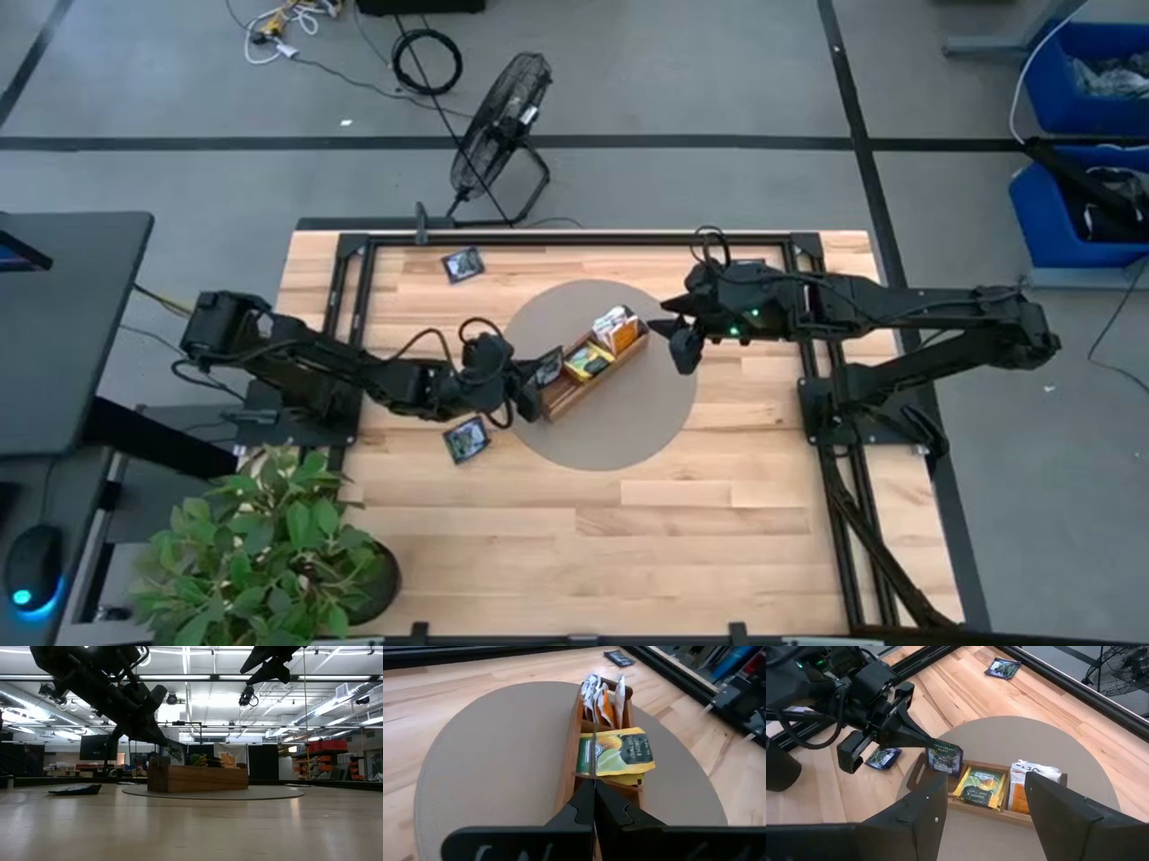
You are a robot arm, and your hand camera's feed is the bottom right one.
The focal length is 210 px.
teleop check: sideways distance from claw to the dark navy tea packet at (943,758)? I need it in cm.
5.3 left
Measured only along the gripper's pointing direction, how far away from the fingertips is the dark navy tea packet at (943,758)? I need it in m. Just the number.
0.221
